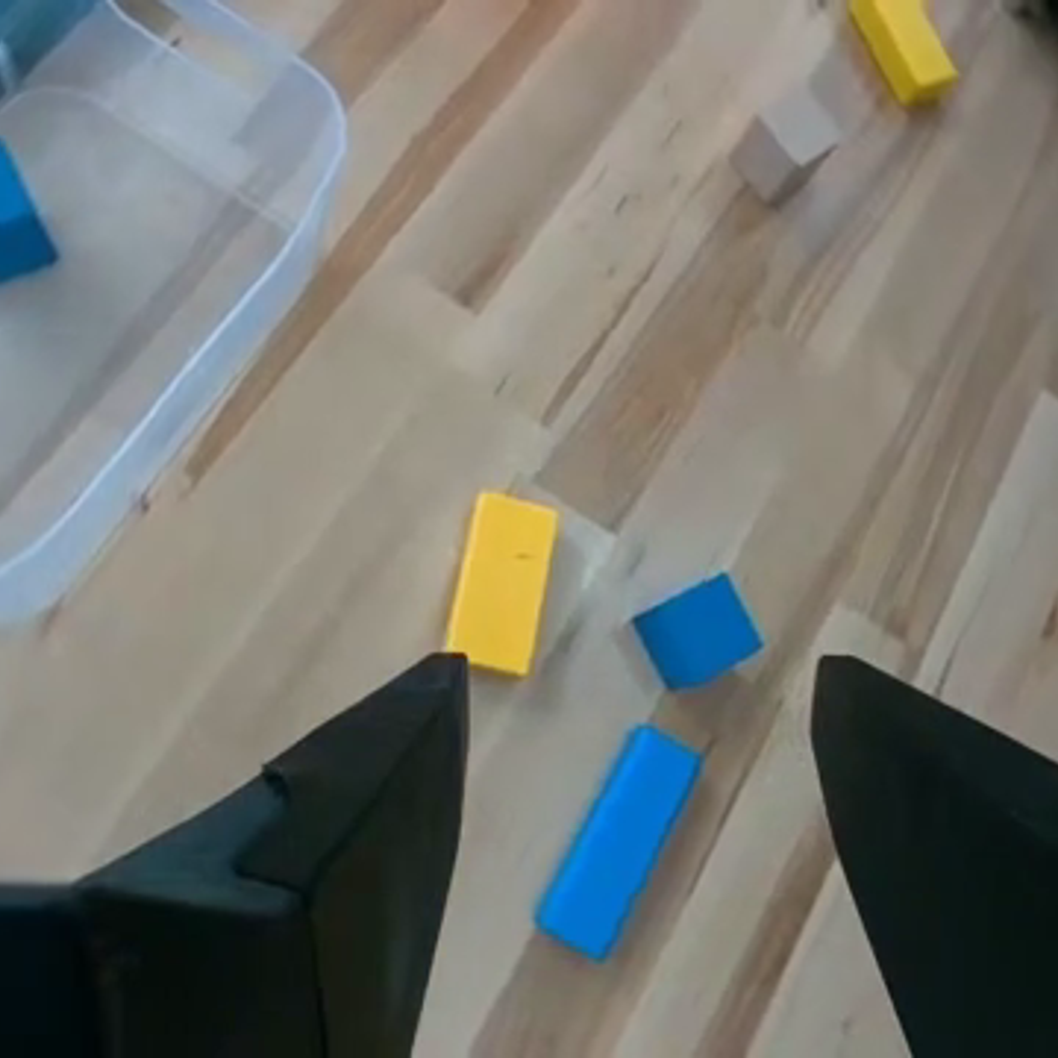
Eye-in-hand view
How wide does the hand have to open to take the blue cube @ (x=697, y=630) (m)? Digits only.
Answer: 0.040
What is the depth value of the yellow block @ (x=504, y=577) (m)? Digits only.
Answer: 0.331
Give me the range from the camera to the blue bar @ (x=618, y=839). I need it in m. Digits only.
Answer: 0.320
